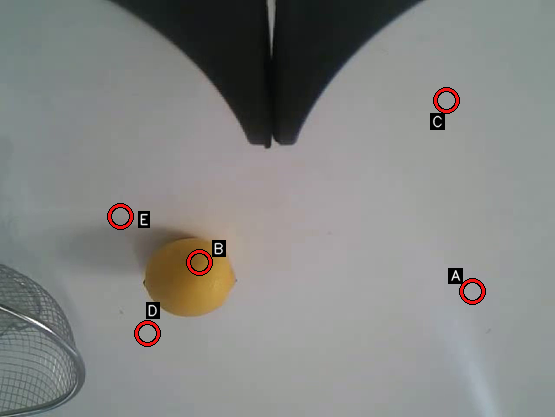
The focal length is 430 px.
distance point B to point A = 0.251 m
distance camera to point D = 0.415 m
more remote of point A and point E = point A
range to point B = 0.287 m
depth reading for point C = 0.244 m
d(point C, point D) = 0.330 m
